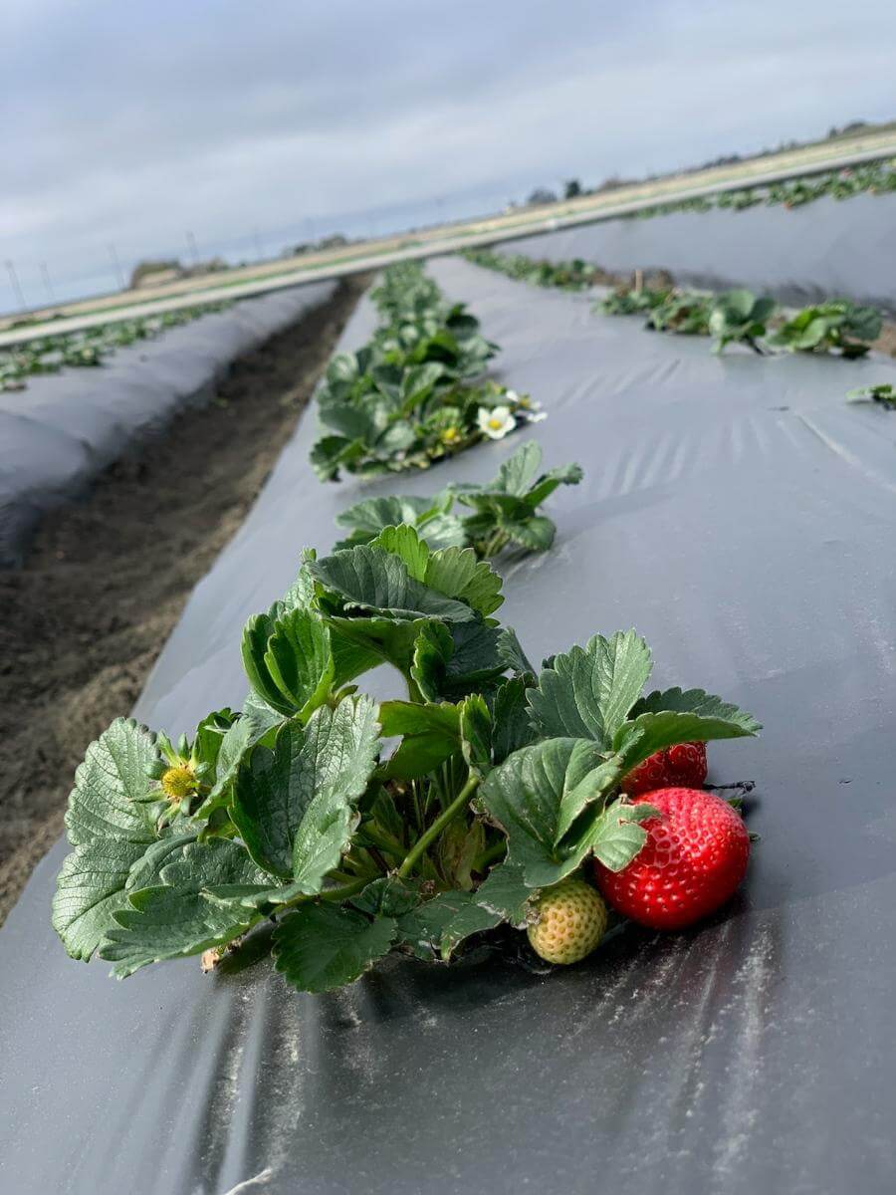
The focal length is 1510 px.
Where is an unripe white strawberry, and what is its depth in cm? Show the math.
Location: (567, 921)
Edges: (546, 961), (589, 884)
Apparent size = sqrt((589 - 546)^2 + (961 - 884)^2) = 88 px
Actual size ≈ 2.1 cm
Distance = focal length * actual size / apparent size = 1510 * 2.1 / 88 = 36.0 cm
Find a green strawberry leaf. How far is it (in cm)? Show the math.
Location: (103, 836)
Edges: (74, 957), (131, 721)
Apparent size = sqrt((131 - 74)^2 + (957 - 721)^2) = 243 px
Actual size ≈ 6.5 cm
Distance = focal length * actual size / apparent size = 1510 * 6.5 / 243 = 40.4 cm
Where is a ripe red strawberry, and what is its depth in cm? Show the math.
Location: (680, 860)
Edges: (629, 916), (730, 806)
Apparent size = sqrt((730 - 629)^2 + (916 - 806)^2) = 149 px
Actual size ≈ 3.6 cm
Distance = focal length * actual size / apparent size = 1510 * 3.6 / 149 = 36.5 cm
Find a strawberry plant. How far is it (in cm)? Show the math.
Location: (372, 783)
Edges: (58, 883), (741, 711)
Apparent size = sqrt((741 - 58)^2 + (883 - 711)^2) = 704 px
Actual size ≈ 17.8 cm
Distance = focal length * actual size / apparent size = 1510 * 17.8 / 704 = 38.2 cm
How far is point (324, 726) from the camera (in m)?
0.373
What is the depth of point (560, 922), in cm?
36.4
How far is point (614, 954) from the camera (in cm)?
37.3
